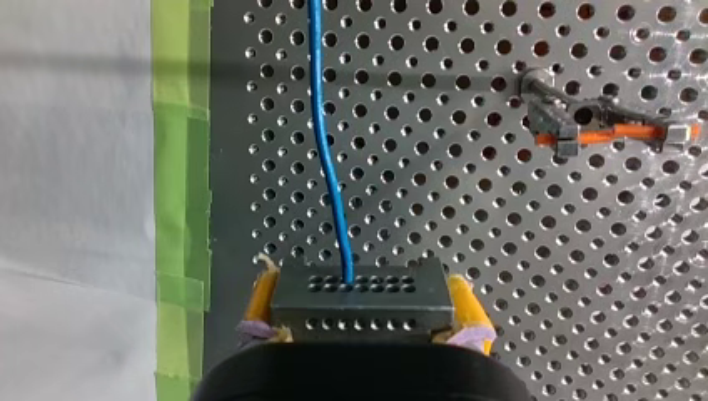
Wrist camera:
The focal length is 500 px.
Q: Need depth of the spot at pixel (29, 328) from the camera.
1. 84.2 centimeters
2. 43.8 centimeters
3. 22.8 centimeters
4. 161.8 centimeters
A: 2
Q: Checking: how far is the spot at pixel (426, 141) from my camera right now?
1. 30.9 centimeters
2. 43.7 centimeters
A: 1
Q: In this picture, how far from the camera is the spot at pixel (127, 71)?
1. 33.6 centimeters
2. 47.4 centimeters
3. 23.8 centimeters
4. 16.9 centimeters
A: 1
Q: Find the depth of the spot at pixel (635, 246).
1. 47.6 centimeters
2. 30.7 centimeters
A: 2
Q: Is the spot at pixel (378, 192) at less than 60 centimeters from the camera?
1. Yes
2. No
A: 1
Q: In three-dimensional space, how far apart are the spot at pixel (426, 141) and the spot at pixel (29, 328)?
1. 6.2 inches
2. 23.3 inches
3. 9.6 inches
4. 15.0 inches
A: 4
